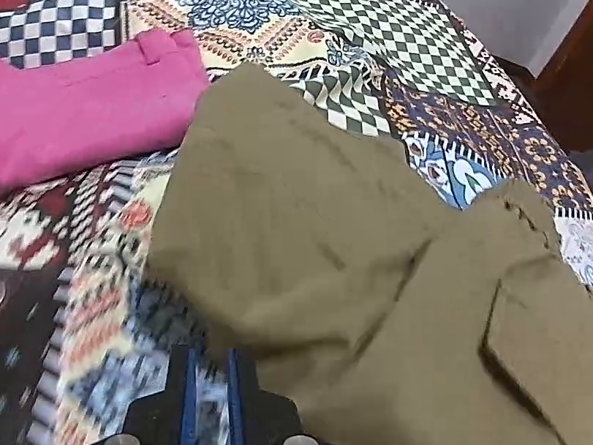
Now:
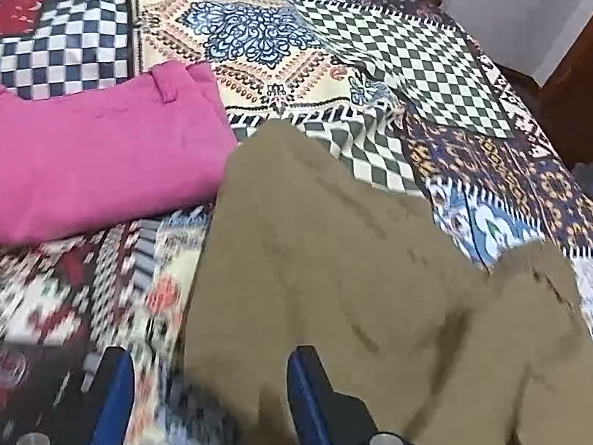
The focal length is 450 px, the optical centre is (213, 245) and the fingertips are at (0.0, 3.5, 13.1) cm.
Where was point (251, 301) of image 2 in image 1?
[217, 219]
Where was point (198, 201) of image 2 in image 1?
[176, 144]
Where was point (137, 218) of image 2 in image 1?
[118, 159]
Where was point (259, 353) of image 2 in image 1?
[225, 265]
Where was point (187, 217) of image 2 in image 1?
[164, 156]
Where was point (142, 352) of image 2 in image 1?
[113, 263]
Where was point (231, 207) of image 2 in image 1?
[199, 138]
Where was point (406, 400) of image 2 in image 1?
[371, 305]
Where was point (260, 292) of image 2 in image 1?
[226, 211]
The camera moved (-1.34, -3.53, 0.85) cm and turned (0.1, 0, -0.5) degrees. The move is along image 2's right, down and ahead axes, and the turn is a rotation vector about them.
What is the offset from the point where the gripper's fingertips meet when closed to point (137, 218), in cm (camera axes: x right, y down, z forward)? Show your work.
Match in image 1: (118, 159)
Lens distortion: small
Corrected for the turn = (118, 159) rotated by (-0.1, 0, 0.5) degrees = (119, 159)
Parallax in y = 159 - 218 = -59 px
Pixels from centre = 159 - 245 = -86 px
Depth = (focal length * move down - pixels from centre * move ahead) / parallax = (450 * (-3.53) - (-86) * 0.85) / (-59) = (-1588.5 - (-73.1)) / (-59) = -1515.4 / (-59) = 25.7 cm
Right of the camera = (x - centre x) * depth / focal length = (137 - 213) * 25.7 / 450 = -4.3 cm
Down from the camera = (y - centre y) * depth / focal length = (218 - 245) * 25.7 / 450 = -1.5 cm
Offset = (right, down, depth) - fingertips = (-4.3, -1.5, 25.7) - (0.0, 3.5, 13.1) = (-4.3, -5.0, 12.6) cm
Between the fingers? no
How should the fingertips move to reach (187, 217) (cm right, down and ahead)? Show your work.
Match in image 1: (164, 156)
Lens distortion: small
Corrected for the turn = (164, 156) rotated by (-0.1, 0, 0.5) degrees = (165, 156)
Parallax in y = 156 - 217 = -61 px
Pixels from centre = 156 - 245 = -89 px
Depth = (focal length * move down - pixels from centre * move ahead) / parallax = (450 * (-3.53) - (-89) * 0.85) / (-61) = (-1588.5 - (-75.65)) / (-61) = -1512.85 / (-61) = 24.8 cm
Right of the camera = (x - centre x) * depth / focal length = (187 - 213) * 24.8 / 450 = -1.4 cm
Down from the camera = (y - centre y) * depth / focal length = (217 - 245) * 24.8 / 450 = -1.5 cm
Offset = (right, down, depth) - fingertips = (-1.4, -1.5, 24.8) - (0.0, 3.5, 13.1) = (-1.4, -5.0, 11.7) cm
Between the fingers? no
